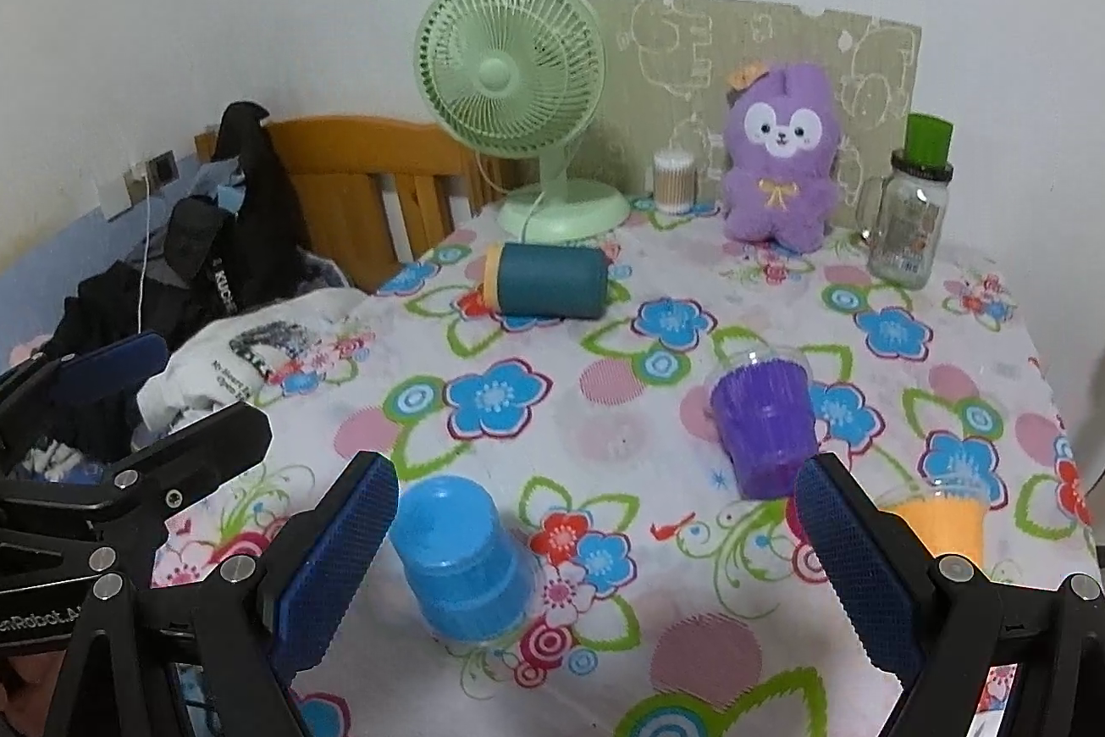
Quick check: width of the teal canister near (526, 279) (cm)? Tell me briefly.
Answer: Edge to edge, the teal canister near (526, 279) spans 6.6 cm.
The purple plush toy near (780, 191) or the teal canister near (526, 279), which one's closer? Use a full sentence.
Answer: Measured from the camera, the closer of the teal canister near (526, 279) and the purple plush toy near (780, 191) is the teal canister.
Distance of the teal canister near (526, 279) relative to the green fan near (507, 45) (cm)? Use a full sentence.
Answer: Going straight from the green fan near (507, 45) to the teal canister near (526, 279) covers 24.0 cm.
the green fan near (507, 45) vs the blue cup near (470, 577), which is further away
Use a full sentence.
Answer: Out of the green fan near (507, 45) and the blue cup near (470, 577), the one further from the camera is the green fan.
